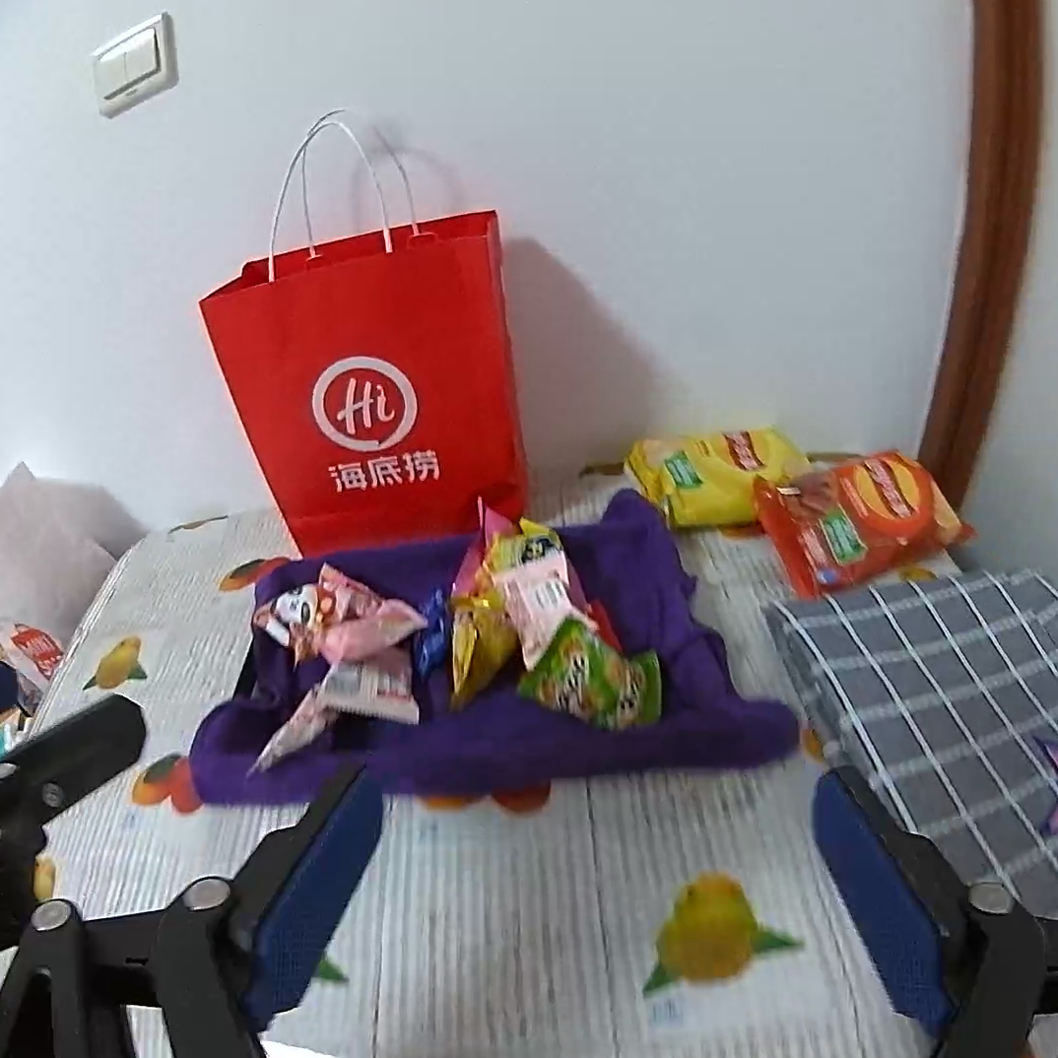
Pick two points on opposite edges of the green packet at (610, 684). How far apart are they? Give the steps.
Real size ≈ 8.2 cm
Edges: (542, 654), (660, 707)
Size in the image = √((660 - 542)² + (707 - 654)²) = 129 px
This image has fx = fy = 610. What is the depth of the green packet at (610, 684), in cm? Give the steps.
Distance = focal length · real size / size in the image = 610 · 8.2 / 129 = 38.8 cm
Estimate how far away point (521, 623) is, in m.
0.404
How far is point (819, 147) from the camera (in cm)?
40.7
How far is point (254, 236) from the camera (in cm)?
40.7
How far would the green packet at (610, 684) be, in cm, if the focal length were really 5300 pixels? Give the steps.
Distance = focal length · real size / size in the image = 5300 · 8.2 / 129 = 336.9 cm
